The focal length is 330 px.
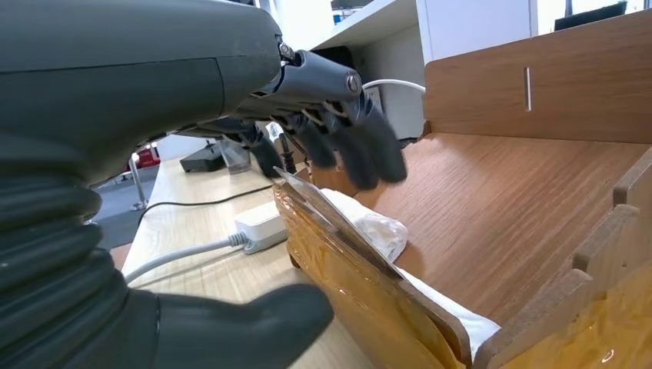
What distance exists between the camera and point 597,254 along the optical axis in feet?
0.25

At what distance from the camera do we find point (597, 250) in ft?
0.25
